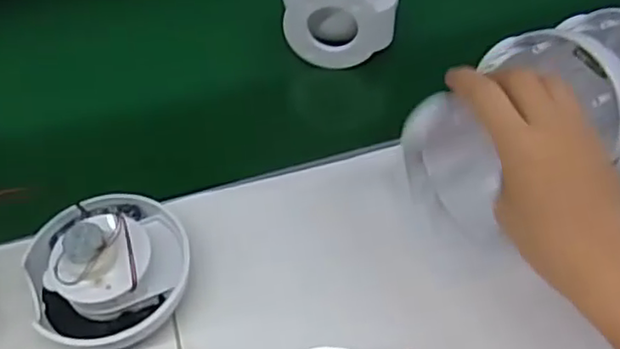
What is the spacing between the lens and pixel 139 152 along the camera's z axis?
33.90 inches

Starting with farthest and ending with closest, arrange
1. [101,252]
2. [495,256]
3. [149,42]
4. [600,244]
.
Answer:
1. [149,42]
2. [495,256]
3. [101,252]
4. [600,244]

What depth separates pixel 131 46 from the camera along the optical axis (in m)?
0.837

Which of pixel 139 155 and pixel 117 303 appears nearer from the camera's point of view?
pixel 117 303

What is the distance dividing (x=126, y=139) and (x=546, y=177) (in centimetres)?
61.6

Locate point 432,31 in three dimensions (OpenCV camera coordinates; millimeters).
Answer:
(155, -180, 820)

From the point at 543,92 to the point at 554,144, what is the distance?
3.2 centimetres

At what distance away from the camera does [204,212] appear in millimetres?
485

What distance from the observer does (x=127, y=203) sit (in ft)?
1.533

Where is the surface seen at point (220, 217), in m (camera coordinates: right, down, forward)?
(-0.066, 0.031, 0.487)

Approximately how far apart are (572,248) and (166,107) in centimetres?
61.8

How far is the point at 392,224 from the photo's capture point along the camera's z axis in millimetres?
485

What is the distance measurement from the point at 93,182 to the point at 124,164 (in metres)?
0.044

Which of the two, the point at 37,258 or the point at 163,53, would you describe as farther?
the point at 163,53

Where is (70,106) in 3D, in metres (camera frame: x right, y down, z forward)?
(-0.299, -0.085, 0.822)

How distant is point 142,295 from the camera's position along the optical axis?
44.2cm

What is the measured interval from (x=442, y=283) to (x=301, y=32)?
0.252m

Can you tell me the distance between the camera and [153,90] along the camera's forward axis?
85.8cm

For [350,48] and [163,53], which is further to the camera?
[163,53]

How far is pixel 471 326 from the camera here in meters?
0.456

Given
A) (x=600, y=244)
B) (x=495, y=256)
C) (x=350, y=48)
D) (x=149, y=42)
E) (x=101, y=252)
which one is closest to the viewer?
(x=600, y=244)

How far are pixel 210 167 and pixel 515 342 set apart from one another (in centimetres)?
53.2

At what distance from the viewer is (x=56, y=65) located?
80.7 centimetres
